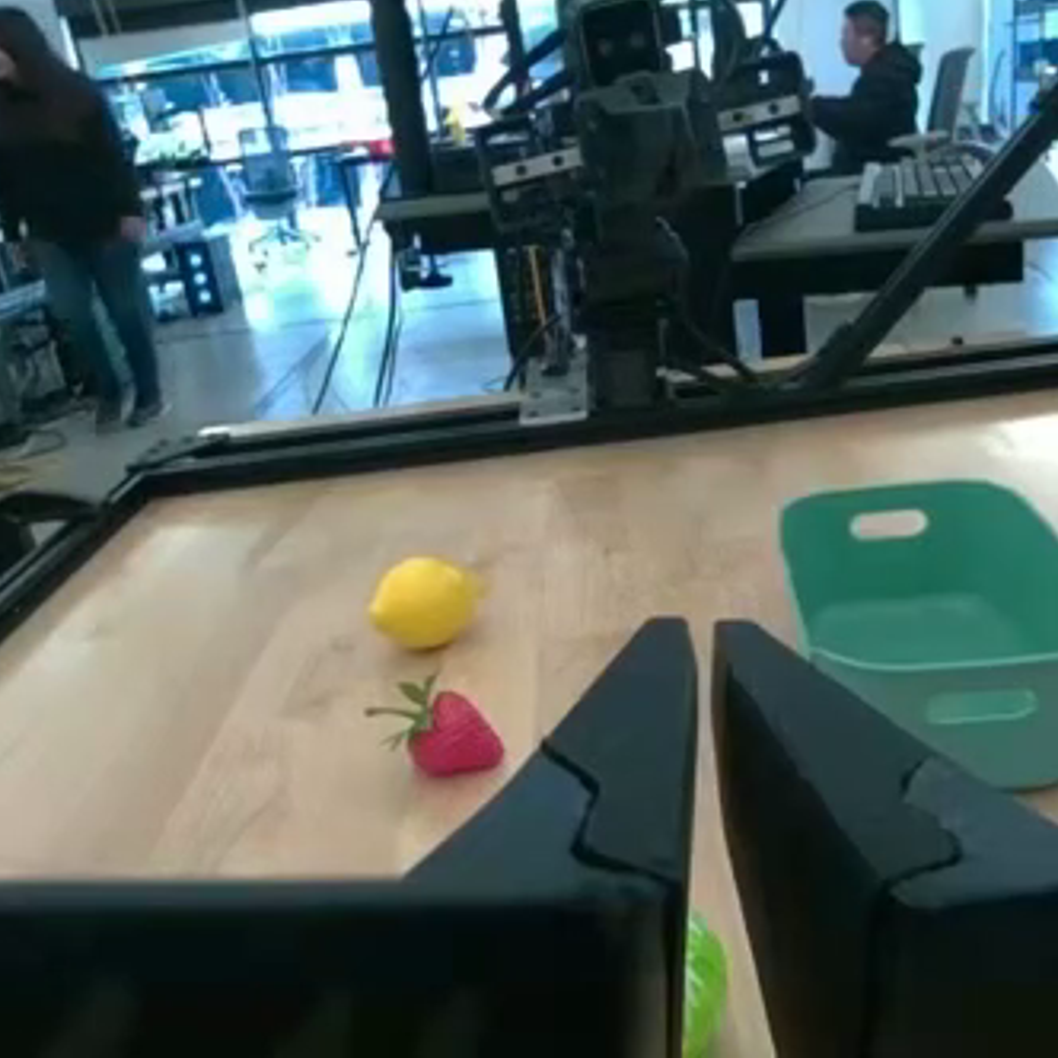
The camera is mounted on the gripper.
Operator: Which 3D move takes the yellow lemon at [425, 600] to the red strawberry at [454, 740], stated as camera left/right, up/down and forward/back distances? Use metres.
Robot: right by 0.027 m; down by 0.044 m; back by 0.089 m
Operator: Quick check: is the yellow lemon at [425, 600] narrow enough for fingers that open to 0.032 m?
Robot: no
